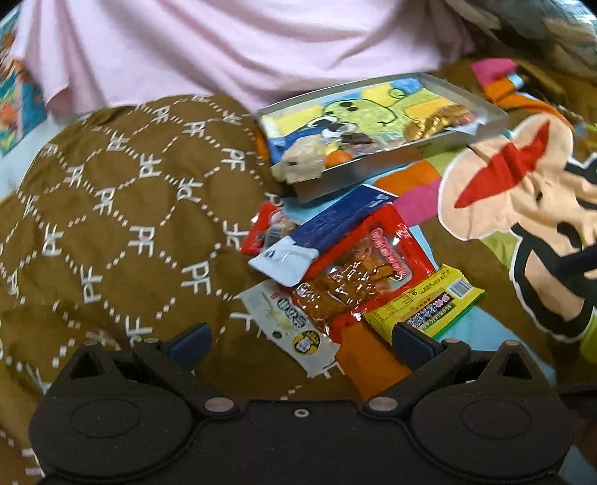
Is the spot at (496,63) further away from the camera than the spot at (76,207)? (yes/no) Yes
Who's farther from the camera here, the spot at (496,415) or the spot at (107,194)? The spot at (107,194)
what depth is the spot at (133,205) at 10.1 inches
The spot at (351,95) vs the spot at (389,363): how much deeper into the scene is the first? 11.1 inches
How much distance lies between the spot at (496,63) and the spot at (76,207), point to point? 26.8 inches
